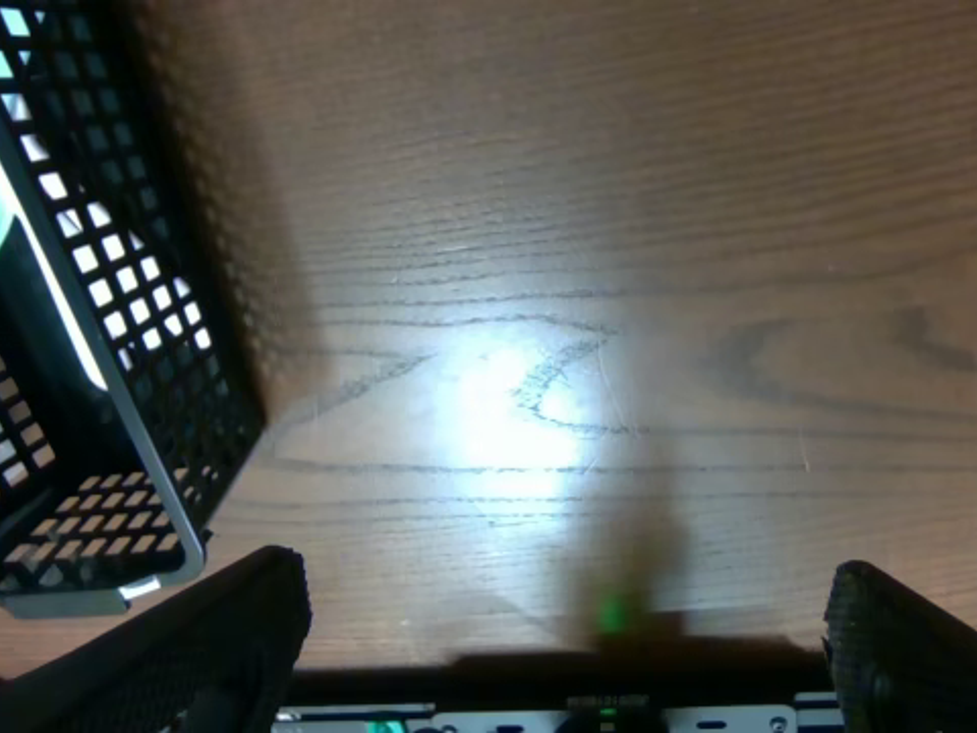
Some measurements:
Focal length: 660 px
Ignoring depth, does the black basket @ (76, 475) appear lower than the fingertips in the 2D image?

No.

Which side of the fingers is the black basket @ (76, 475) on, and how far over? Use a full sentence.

To be in line with the black basket, the fingertips should slide 9.6 inches left.

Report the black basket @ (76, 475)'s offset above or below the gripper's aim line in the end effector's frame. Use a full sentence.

For the arm to point straight at the black basket @ (76, 475), its up/down shift in the gripper's own frame is 4.5 inches down.

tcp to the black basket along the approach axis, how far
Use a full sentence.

In the pointing direction, the distance still to close between the jaws and the black basket is 7.9 inches.

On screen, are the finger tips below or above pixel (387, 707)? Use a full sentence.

In the image, the finger tips are above pixel (387, 707).

